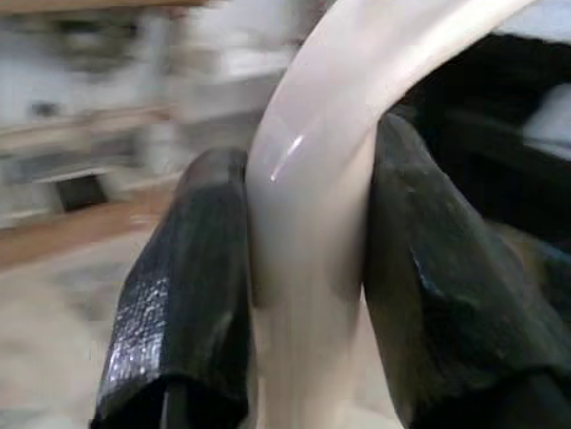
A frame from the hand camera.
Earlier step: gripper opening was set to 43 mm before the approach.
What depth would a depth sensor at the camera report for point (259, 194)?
75mm
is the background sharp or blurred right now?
Blurred
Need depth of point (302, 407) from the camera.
97mm
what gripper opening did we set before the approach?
43 mm
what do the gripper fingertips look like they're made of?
They look like black rubber or a similar soft plastic.
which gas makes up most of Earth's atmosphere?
Nitrogen
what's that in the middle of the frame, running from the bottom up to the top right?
It's a glossy, cream-coloured curved piece that looks like a handle or tube.
